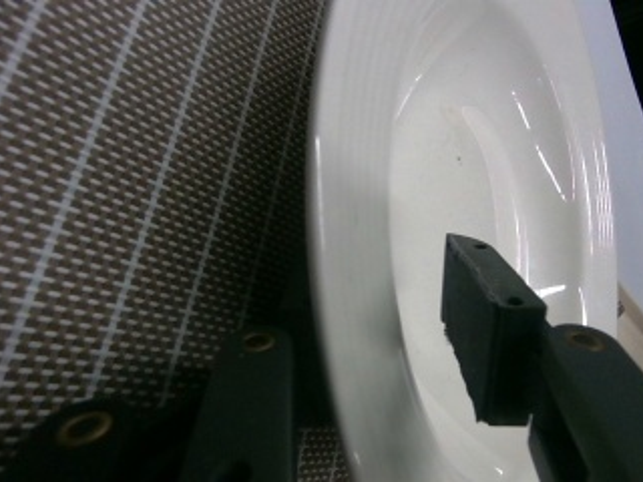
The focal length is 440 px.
Input: the point at x=131, y=442 or the point at x=587, y=129 nearer to camera
Output: point at x=131, y=442
Input: Could you estimate how far the point at x=615, y=81 is from the camera, in cm? Number only.
Output: 42.0
Input: need distance the point at x=27, y=57 to the point at x=33, y=382
[cm] Number only.
Output: 4.8
Input: Can you tell how far the point at x=33, y=382 is from the camera, in cm? Number only.
Output: 6.6
Input: Tell me how far into the scene the point at x=298, y=63 sits, measured from the camera. [cm] Number only.
Output: 10.8
Input: If I'm looking through this camera, how far away is the point at x=310, y=368, in cm? Number only.
Output: 7.4
